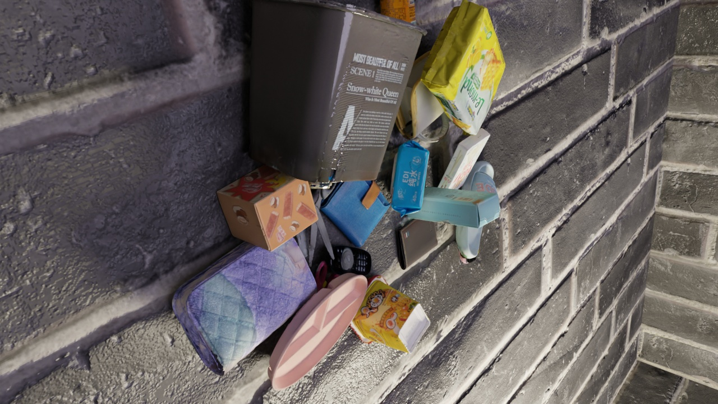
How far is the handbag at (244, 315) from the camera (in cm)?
74.1
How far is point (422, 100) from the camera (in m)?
0.956
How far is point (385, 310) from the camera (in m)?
0.921
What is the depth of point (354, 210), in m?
0.892
